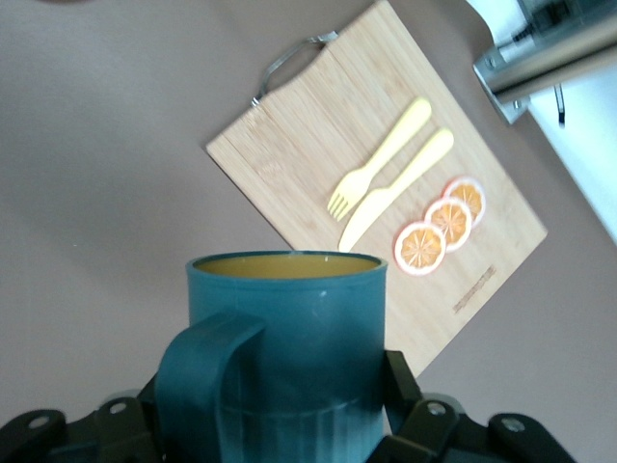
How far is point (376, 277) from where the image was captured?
12.1 centimetres

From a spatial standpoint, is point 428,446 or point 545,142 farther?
point 545,142

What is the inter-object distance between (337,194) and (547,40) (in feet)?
0.800

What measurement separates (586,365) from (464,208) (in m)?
0.299

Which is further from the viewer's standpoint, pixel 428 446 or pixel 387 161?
pixel 387 161

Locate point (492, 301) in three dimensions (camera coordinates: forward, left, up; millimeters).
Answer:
(448, -218, -79)

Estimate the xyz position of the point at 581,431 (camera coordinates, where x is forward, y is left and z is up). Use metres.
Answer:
(0.500, -0.364, -0.264)

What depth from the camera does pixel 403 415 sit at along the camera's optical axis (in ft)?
0.384

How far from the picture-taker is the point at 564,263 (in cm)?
47.6

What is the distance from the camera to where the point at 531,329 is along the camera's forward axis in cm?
46.8

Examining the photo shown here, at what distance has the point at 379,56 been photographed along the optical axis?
378 millimetres

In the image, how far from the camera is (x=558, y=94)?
0.470 meters

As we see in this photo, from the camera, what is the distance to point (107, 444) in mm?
92

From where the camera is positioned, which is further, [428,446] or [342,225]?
[342,225]

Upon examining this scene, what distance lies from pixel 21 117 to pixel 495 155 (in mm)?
475

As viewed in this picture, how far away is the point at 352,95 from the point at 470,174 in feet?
0.519

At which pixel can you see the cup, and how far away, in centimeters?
(290, 329), 10.4 centimeters

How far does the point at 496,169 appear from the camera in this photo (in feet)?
1.385
